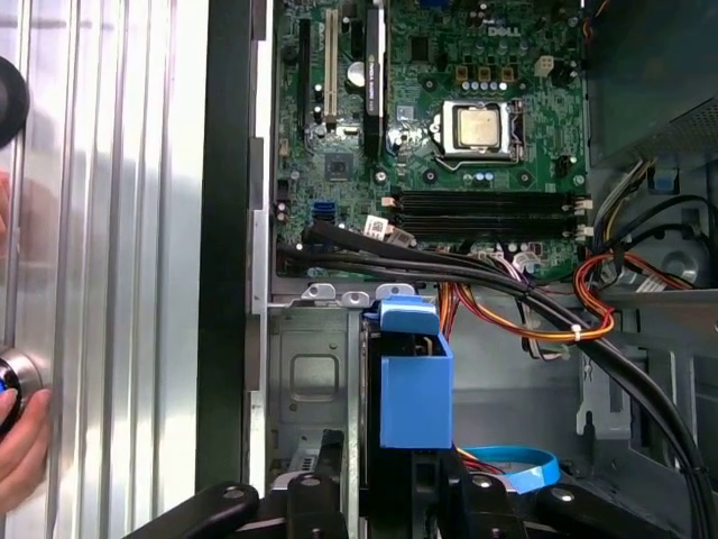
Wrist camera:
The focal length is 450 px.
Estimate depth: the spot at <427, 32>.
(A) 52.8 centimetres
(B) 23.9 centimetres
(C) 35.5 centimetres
C
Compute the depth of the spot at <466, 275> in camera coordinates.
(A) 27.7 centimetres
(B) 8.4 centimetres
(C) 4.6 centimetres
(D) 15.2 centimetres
A
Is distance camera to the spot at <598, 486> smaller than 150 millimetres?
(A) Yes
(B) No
B
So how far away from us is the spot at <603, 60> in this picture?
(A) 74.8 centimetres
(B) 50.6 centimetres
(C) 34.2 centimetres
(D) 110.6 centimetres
C
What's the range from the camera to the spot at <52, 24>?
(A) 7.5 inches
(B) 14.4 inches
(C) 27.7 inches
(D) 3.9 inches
B
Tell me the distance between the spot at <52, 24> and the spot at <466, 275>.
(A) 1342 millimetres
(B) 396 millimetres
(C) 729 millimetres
B
